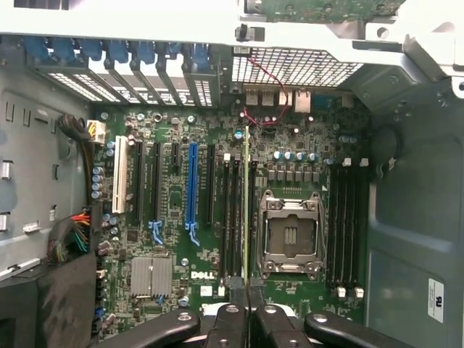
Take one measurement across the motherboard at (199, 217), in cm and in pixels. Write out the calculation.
Actual span ≈ 30.0 cm
Edges: (103, 222), (362, 209)
Span in pixels = sqrt((362 - 103)^2 + (222 - 209)^2) = 259 px
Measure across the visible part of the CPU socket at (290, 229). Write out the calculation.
Actual span ≈ 8.5 cm
Edges: (288, 272), (292, 199)
Span in pixels = sqrt((292 - 288)^2 + (272 - 199)^2) = 73 px
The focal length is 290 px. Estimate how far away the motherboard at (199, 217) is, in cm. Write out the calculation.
Depth = focal length * actual span / span in pixels = 290 * 30.0 / 259 = 33.6 cm
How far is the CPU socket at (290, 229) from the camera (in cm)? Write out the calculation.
Depth = focal length * actual span / span in pixels = 290 * 8.5 / 73 = 33.8 cm
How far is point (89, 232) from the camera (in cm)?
30.7
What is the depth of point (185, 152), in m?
0.33
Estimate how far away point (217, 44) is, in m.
0.19
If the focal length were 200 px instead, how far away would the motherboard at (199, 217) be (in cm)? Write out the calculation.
Depth = focal length * actual span / span in pixels = 200 * 30.0 / 259 = 23.2 cm
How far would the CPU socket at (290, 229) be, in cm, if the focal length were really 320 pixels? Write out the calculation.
Depth = focal length * actual span / span in pixels = 320 * 8.5 / 73 = 37.3 cm
